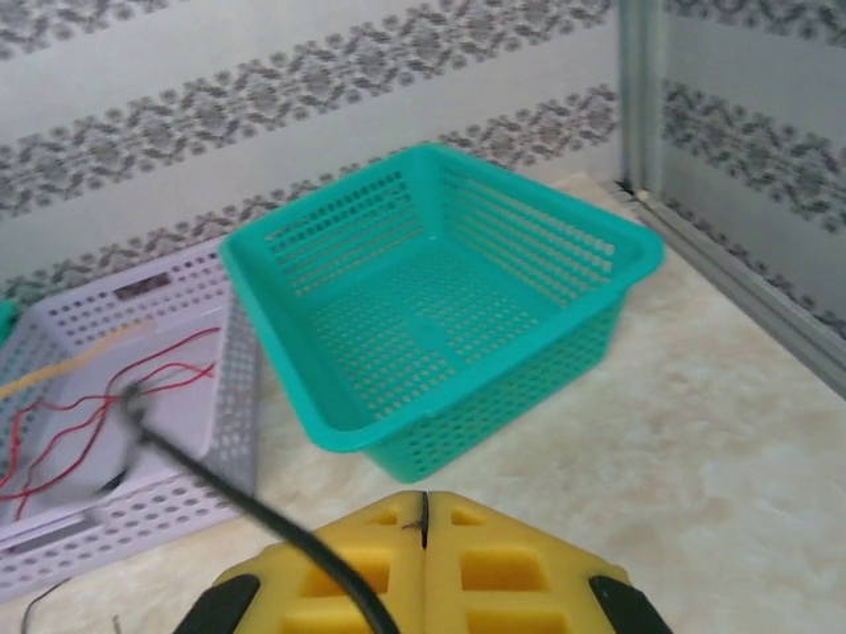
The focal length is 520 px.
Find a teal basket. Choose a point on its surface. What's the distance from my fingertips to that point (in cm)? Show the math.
Where the fingertips would meet: at (426, 518), depth ≈ 9.3 cm
Teal basket: at (436, 291), depth ≈ 54.0 cm
Ahead = object depth − fingertip depth = 54.0 − 9.3 = 44.7 cm
Right of the fingertips ≈ 1.3 cm
Down from the fingertips ≈ -6.8 cm
Straight-line distance = √(ahead² + right² + down²) = √(44.7² + 1.3² + (-6.8)²) = 45.2 cm
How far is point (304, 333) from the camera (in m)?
0.533
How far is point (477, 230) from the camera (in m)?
0.544
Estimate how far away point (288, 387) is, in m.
0.327
